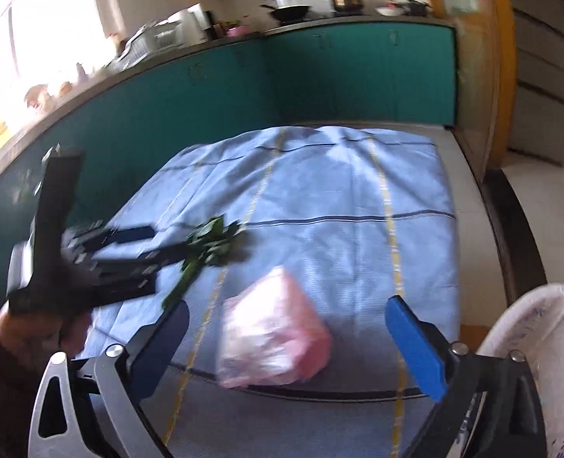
which of the spot at pixel x=214, y=164 and the spot at pixel x=119, y=80 does the camera see from farther away
the spot at pixel x=119, y=80
Of the two, the spot at pixel x=201, y=418 and the spot at pixel x=210, y=125, which is closest to the camera?
the spot at pixel x=201, y=418
which is deeper the spot at pixel x=433, y=354 or the spot at pixel x=309, y=181
the spot at pixel x=309, y=181
I want to know how far the spot at pixel x=111, y=338 is from the camera. I need it in millimetres.
191 millimetres
